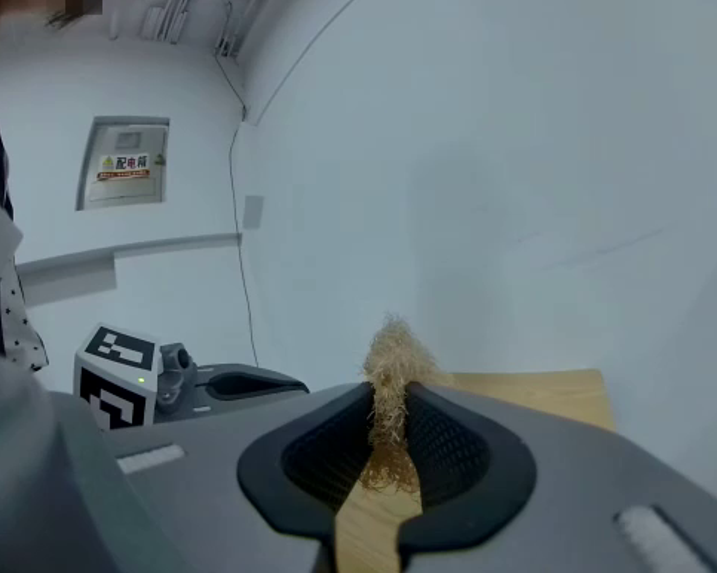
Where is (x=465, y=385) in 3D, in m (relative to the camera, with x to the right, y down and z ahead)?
(0.253, 0.244, 0.481)

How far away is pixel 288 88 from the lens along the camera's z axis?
0.871 meters

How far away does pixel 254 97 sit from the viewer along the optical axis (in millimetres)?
1129

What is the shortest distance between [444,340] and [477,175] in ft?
1.383

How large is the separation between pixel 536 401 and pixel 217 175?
5.429 ft

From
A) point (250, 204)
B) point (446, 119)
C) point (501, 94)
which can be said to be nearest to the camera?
point (501, 94)

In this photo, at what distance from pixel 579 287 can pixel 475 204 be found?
0.931 ft

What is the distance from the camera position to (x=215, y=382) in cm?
19.5

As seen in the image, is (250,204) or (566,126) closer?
(566,126)

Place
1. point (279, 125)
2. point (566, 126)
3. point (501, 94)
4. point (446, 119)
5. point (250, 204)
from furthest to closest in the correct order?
point (250, 204), point (279, 125), point (446, 119), point (501, 94), point (566, 126)

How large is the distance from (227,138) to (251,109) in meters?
0.252

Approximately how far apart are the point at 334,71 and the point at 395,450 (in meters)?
1.055

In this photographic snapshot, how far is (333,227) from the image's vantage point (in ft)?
2.589

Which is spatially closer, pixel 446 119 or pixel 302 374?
pixel 446 119

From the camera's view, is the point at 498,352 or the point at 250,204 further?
the point at 250,204

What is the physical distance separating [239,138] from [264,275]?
34.17 inches

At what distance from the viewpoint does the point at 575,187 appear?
0.283 m

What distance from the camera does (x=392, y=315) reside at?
67.0cm

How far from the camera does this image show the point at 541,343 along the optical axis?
388 mm

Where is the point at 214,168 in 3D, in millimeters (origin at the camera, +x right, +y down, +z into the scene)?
(-862, -671, 1123)

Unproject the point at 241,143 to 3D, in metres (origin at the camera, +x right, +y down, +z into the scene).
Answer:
(-0.742, -0.857, 1.166)

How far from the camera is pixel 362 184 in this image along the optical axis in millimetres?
656

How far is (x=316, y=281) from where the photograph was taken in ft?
3.000
